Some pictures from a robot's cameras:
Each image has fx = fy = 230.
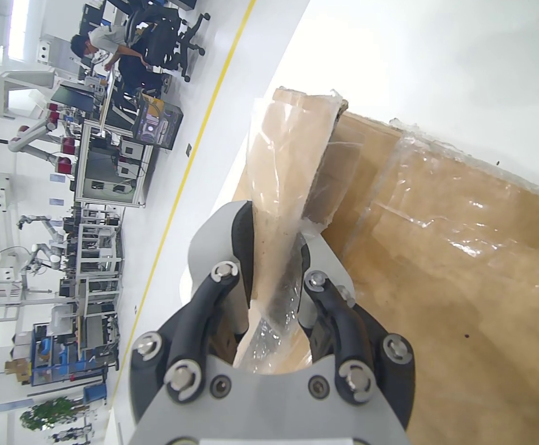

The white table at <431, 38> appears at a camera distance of 25 cm.
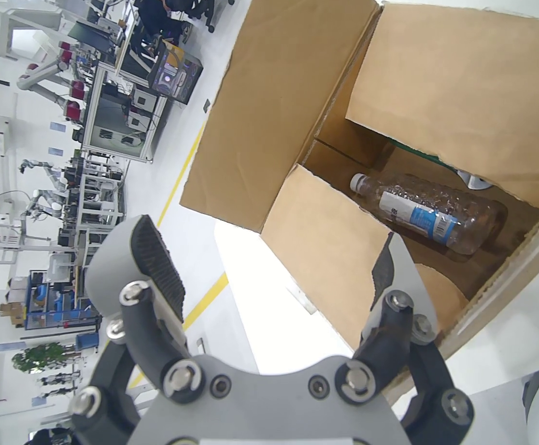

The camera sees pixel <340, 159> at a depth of 34 cm.
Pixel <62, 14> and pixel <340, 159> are 756 cm apart.
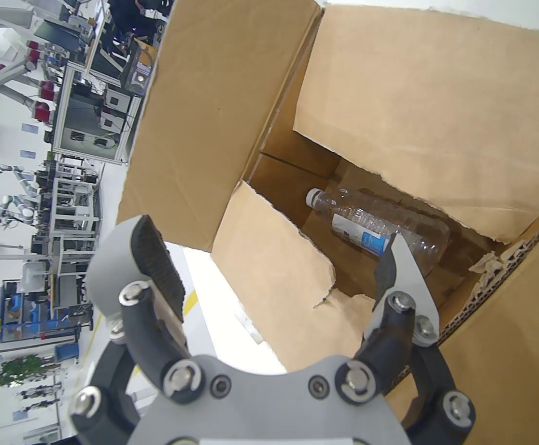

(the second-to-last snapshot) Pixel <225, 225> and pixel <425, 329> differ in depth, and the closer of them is pixel <425, 329>.
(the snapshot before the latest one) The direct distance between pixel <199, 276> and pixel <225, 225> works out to 147 cm.
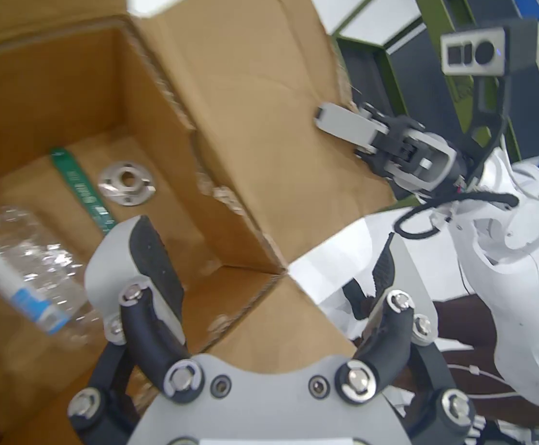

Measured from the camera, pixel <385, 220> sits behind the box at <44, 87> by 133 cm.
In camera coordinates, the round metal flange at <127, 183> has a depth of 28 cm.
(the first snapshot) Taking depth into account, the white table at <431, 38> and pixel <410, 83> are 5 cm apart.
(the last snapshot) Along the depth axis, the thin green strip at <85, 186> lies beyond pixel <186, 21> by 9 cm.
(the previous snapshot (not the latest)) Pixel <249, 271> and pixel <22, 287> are 606 cm apart.
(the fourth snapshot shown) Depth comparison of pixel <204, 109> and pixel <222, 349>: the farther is pixel <204, 109>.
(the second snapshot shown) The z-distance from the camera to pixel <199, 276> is 202 cm.
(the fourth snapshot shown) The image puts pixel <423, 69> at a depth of 99 cm.
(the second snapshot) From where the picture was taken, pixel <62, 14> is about 445 cm away.
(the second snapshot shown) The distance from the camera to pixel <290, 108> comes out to 28 cm.
